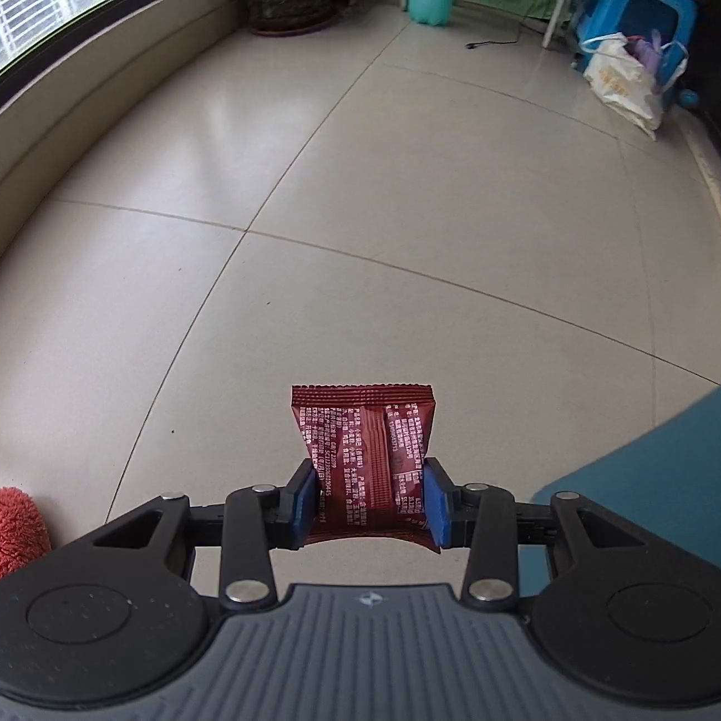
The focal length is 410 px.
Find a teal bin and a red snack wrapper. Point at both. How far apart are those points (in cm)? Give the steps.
Teal bin: at (427, 16), depth ≈ 82.0 cm
Red snack wrapper: at (366, 436), depth ≈ 13.0 cm
Gap in the image plane ≈ 99.8 cm
Depth gap = 82.0 − 13.0 = 69.0 cm
Straight-line distance = √(gap in the image plane² + depth gap²) = √(99.8² + 69.0²) = 121.3 cm
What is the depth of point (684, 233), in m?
0.57
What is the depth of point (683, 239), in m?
0.57
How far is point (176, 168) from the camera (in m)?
0.54
